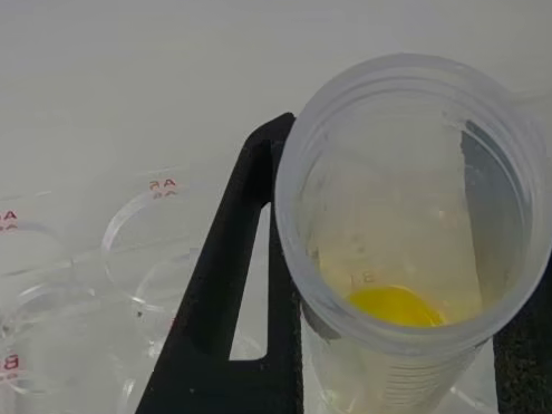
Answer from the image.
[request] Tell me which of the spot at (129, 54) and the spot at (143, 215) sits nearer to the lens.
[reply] spot at (143, 215)
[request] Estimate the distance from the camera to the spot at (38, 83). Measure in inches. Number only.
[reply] 11.9
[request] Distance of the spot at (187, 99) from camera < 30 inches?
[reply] Yes
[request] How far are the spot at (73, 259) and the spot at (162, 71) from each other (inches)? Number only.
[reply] 3.7
